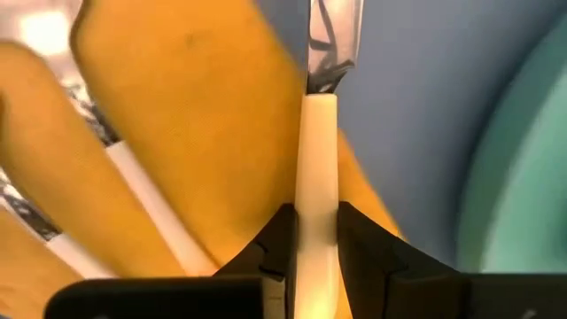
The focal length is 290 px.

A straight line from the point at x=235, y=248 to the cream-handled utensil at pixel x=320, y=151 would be 4.5 centimetres long.
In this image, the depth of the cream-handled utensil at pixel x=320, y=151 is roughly 9.3 centimetres.
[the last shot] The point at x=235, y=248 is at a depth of 10.0 centimetres.
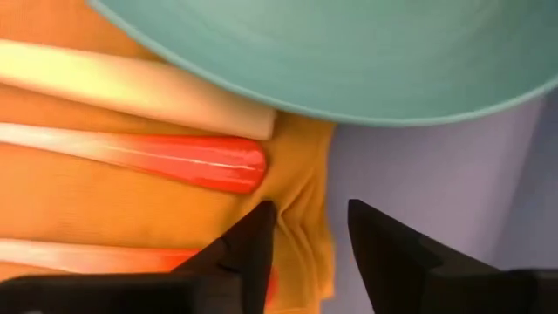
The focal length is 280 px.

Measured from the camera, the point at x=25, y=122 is 9.4 centimetres away.
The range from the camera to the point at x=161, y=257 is 10.0 centimetres.
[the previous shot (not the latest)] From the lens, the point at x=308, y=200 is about 9.6 centimetres away.
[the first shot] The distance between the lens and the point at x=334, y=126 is 9.4 centimetres.
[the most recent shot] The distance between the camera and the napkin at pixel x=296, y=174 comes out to 10.6 centimetres.
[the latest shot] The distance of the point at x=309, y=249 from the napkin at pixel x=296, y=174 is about 2.9 centimetres.
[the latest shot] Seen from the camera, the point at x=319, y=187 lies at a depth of 10.8 centimetres.
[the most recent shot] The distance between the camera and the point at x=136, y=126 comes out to 9.8 centimetres.
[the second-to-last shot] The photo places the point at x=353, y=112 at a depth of 10.4 centimetres.
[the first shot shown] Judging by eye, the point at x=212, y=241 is 9.7 centimetres from the camera.
